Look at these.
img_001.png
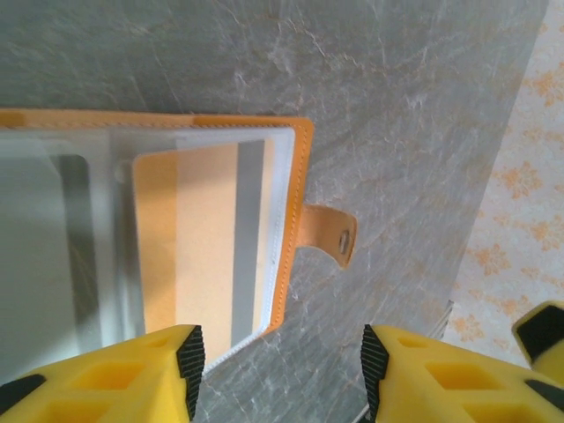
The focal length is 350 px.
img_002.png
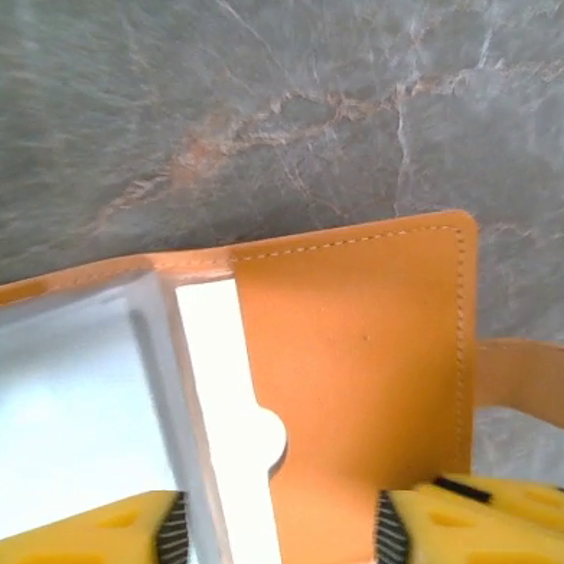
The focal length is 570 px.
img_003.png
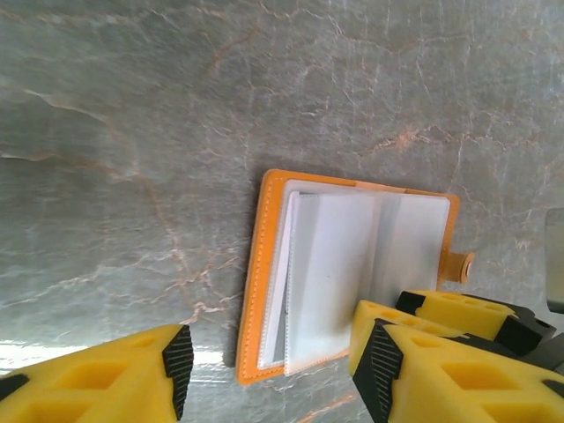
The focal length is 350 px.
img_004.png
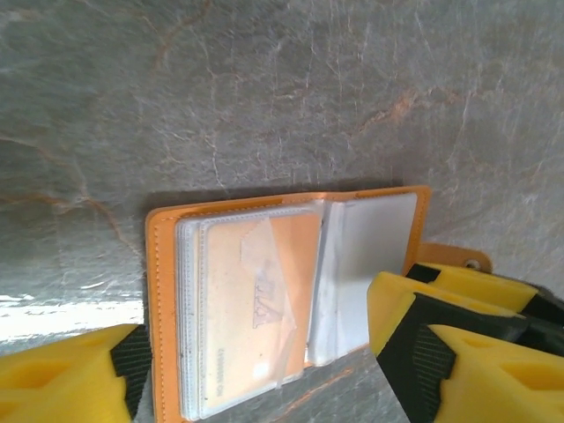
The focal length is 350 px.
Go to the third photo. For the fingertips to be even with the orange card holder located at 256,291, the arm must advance 6.1cm.
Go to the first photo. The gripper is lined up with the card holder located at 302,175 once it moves 0.9cm right and 2.0cm up.
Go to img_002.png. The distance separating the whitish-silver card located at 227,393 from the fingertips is 4.8cm.
